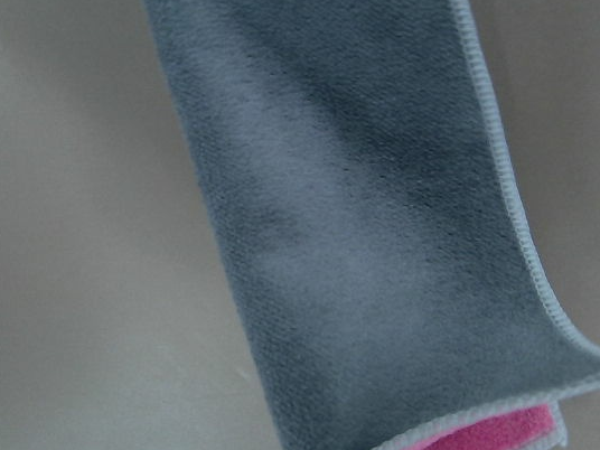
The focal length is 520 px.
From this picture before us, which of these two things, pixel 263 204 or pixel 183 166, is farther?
pixel 183 166

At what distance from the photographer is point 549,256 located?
0.21 m

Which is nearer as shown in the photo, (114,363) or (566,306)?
(566,306)

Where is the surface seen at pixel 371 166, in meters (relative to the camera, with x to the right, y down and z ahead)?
(0.028, -0.024, 0.208)

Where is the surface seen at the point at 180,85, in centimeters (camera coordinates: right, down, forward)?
(-4.9, -5.7, 21.1)

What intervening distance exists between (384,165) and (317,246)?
43mm

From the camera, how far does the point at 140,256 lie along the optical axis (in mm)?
264

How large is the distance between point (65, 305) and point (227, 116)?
15.6 centimetres

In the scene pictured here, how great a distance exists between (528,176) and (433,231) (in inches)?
1.70

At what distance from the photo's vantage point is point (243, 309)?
191 mm

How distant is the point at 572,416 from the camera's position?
0.751 ft

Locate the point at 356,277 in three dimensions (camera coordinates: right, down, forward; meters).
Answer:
(0.021, 0.020, 0.196)

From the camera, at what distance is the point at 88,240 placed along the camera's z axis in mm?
269

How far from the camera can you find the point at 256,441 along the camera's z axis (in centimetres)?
28.1

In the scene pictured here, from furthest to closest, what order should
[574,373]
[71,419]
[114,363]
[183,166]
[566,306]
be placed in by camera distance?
[71,419] > [114,363] > [183,166] > [566,306] > [574,373]

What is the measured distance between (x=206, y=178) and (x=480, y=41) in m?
0.12

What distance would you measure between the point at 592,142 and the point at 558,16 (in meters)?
0.05

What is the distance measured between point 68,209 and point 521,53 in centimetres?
22.1

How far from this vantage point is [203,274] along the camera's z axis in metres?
0.26

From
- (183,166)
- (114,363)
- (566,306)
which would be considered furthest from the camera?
(114,363)

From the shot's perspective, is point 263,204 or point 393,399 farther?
point 263,204

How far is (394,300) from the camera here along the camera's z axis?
195 mm

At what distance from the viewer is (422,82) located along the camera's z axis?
20.1 cm
